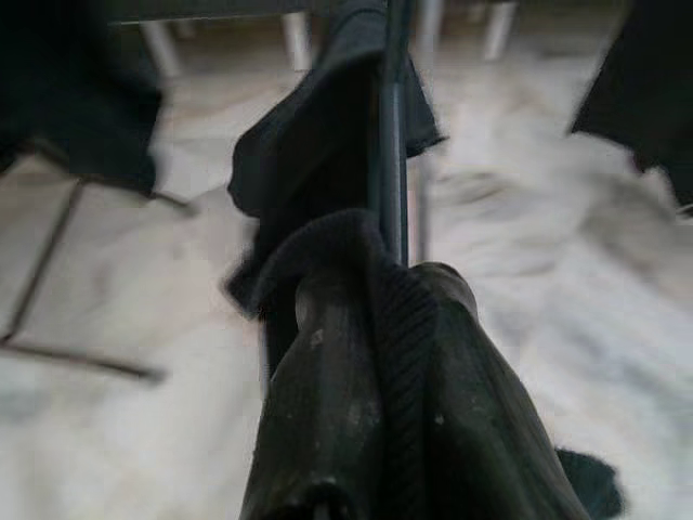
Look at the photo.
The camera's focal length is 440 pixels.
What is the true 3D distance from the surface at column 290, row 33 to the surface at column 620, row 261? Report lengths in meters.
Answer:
0.979 meters
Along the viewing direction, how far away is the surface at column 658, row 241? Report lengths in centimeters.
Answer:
89.4 centimeters
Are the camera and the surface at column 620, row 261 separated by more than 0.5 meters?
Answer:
yes
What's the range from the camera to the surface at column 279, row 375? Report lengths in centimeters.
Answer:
6.3 centimeters
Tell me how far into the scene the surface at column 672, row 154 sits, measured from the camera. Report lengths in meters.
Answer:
0.884 meters
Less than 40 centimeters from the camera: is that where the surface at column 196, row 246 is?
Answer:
no
